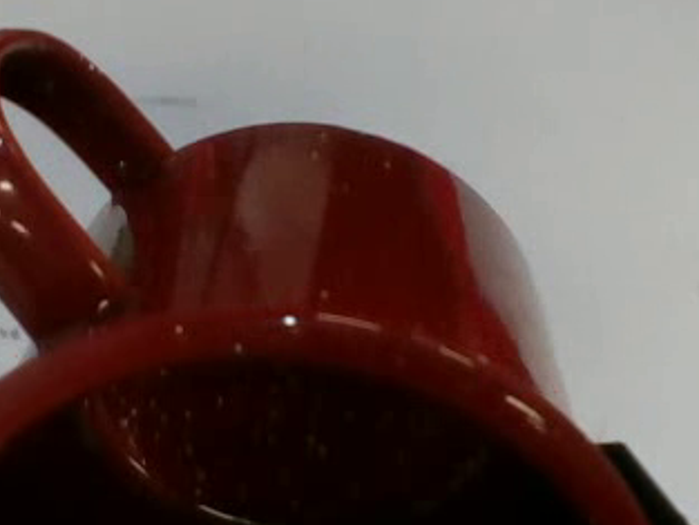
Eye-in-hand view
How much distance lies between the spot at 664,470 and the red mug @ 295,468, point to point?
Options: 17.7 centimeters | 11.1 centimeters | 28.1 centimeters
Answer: 28.1 centimeters
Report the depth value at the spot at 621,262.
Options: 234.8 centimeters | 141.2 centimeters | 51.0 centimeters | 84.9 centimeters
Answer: 51.0 centimeters
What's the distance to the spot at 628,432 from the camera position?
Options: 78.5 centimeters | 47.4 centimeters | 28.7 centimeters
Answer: 47.4 centimeters
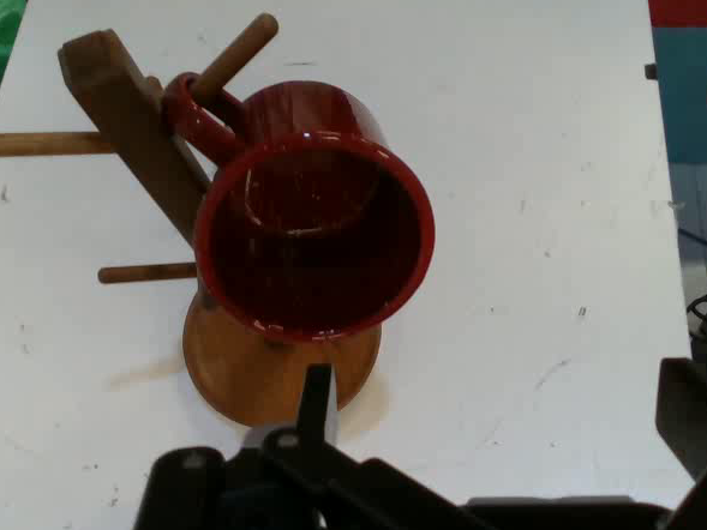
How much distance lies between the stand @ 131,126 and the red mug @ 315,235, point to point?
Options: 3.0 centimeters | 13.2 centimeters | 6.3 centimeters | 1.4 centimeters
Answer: 13.2 centimeters
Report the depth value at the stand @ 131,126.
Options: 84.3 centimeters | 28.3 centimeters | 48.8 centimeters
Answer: 28.3 centimeters
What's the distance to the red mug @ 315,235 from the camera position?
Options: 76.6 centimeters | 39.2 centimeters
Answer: 39.2 centimeters
